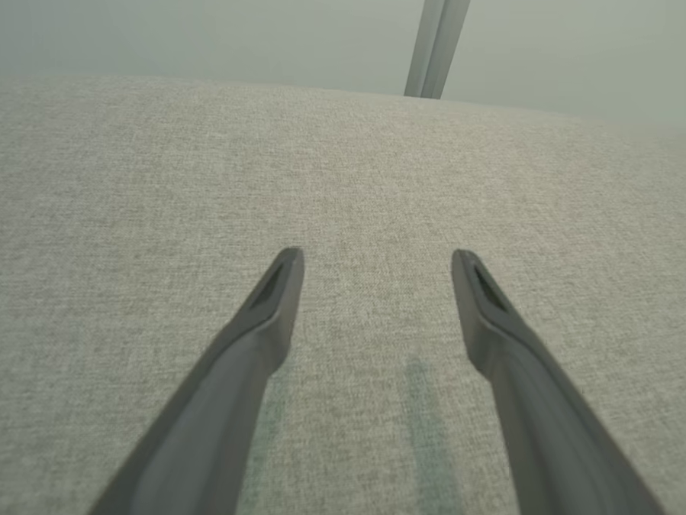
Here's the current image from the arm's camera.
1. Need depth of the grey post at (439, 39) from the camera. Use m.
0.575 meters
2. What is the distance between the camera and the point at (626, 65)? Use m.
0.637 meters
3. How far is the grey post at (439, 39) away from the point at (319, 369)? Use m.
0.616 meters
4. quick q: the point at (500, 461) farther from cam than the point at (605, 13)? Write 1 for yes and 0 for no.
0
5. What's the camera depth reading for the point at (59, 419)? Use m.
0.108 meters
